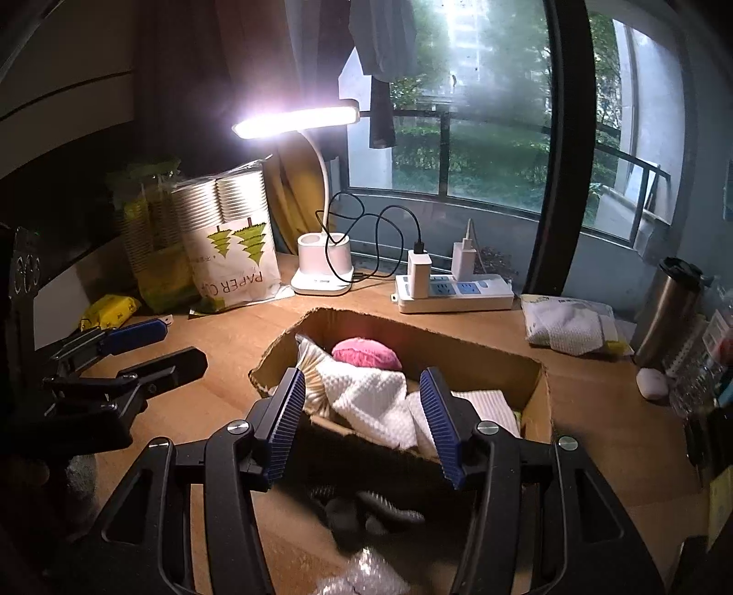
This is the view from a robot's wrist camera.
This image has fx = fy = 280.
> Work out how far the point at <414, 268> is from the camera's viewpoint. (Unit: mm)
375mm.
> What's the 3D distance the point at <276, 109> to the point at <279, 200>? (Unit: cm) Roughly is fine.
17cm.
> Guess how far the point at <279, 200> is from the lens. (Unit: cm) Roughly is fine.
48cm.
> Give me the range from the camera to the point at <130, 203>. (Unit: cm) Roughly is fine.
30cm.
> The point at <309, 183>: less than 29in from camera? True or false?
True.
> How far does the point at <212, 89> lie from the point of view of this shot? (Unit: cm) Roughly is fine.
34cm.
